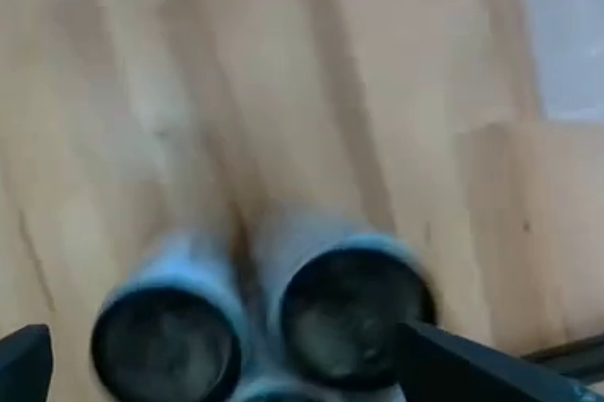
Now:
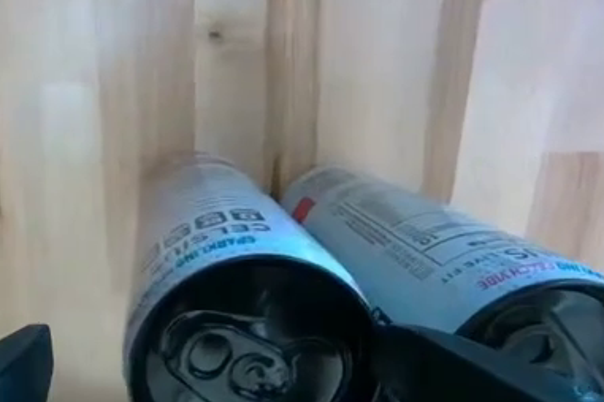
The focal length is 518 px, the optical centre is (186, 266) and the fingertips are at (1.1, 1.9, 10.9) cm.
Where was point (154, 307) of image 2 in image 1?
[94, 332]
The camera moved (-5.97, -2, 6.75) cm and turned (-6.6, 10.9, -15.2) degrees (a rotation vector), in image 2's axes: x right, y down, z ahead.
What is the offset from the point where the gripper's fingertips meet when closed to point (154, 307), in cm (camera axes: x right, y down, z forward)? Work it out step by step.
Same point in image 1: (94, 332)
Lens distortion: small
With the camera's turn undone = (94, 332) rotated by (6.6, -10.9, 15.2) degrees = (-18, 233)
Parallax in x = -18 - 154 = -172 px
Pixels from centre = -18 - 186 = -204 px
Depth = (focal length × move right - pixels from centre × move ahead) / parallax = (518 × (-5.97) - (-204) × 6.75) / (-172) = (-3092.46 - (-1377)) / (-172) = -1715.46 / (-172) = 10.0 cm
Right of the camera = (x - centre x) × depth / focal length = (154 - 186) × 10.0 / 518 = -0.6 cm
Down from the camera = (y - centre y) × depth / focal length = (307 - 266) × 10.0 / 518 = 0.8 cm
Offset = (right, down, depth) - fingertips = (-0.6, 0.8, 10.0) - (1.1, 1.9, 10.9) = (-1.7, -1.1, -0.9) cm
Would closing now pinch that exact spot? maybe
